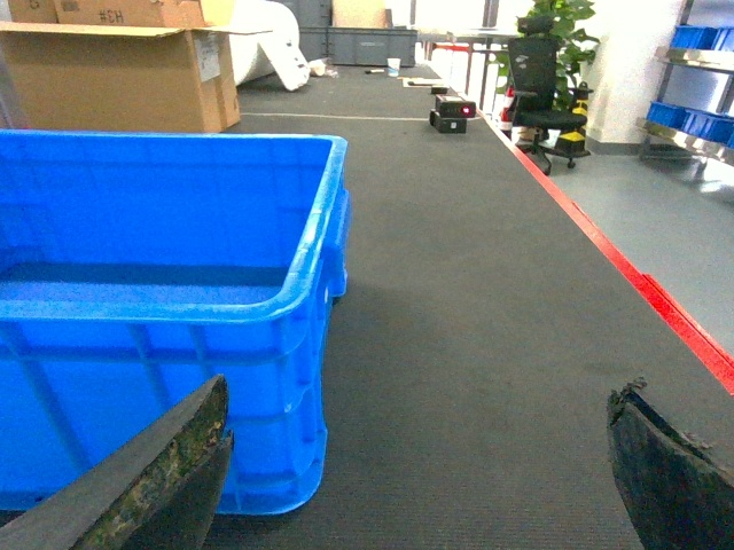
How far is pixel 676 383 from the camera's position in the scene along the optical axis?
0.423 m

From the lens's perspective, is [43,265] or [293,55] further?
[293,55]

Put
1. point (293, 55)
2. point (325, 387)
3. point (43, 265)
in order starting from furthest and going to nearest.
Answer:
1. point (293, 55)
2. point (43, 265)
3. point (325, 387)

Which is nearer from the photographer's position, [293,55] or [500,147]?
[500,147]

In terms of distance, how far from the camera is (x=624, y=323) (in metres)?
0.505

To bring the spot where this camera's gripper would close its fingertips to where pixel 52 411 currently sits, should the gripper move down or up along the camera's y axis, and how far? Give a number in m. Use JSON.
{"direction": "down", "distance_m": 0.044}

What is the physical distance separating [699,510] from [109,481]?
0.093 meters

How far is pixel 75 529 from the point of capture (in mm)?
61

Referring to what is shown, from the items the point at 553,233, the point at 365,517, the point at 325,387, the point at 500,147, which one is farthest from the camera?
the point at 500,147

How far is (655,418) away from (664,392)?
1.288 feet

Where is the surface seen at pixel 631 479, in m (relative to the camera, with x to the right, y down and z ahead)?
(0.051, 0.039, 0.091)

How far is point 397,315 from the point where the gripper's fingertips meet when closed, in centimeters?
40.5

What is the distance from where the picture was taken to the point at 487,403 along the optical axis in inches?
15.47

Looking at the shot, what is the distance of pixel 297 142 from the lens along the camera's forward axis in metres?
0.471

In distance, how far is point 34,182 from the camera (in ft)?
1.635

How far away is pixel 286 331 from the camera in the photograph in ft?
0.748

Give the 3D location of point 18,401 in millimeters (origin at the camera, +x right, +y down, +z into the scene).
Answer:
(-187, 62, 239)

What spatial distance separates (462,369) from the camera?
431mm

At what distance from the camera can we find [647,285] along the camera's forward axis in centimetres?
57.4

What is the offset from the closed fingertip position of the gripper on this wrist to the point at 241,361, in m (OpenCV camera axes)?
(-0.076, 0.016, 0.126)

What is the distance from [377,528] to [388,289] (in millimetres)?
300

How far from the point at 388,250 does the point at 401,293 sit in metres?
0.121

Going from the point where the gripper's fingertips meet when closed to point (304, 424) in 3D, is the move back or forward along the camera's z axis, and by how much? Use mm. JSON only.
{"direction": "forward", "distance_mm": 185}

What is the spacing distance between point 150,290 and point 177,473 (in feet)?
1.586

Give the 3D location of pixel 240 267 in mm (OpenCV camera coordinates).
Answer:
(-161, -20, 548)

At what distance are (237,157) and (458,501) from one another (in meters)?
0.383

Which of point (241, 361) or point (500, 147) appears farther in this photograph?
point (500, 147)
